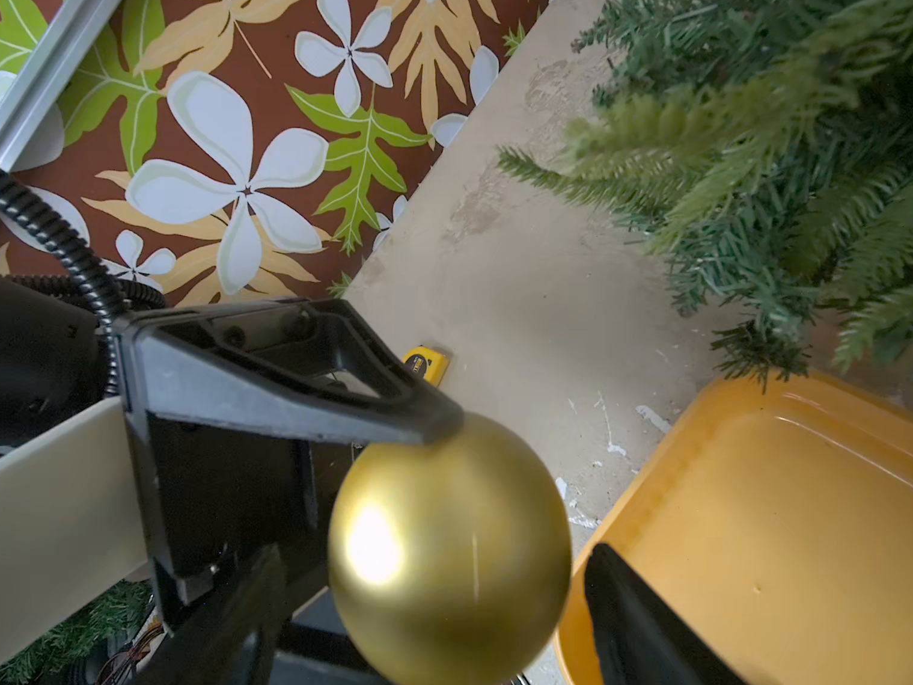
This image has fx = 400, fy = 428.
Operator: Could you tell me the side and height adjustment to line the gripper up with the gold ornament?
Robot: Right 0.3 cm, then up 1.9 cm
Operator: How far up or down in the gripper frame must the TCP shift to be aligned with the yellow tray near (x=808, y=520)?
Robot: Down 13.4 cm
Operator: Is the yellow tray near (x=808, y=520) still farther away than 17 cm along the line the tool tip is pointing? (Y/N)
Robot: N
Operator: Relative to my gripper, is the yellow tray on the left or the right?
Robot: Right
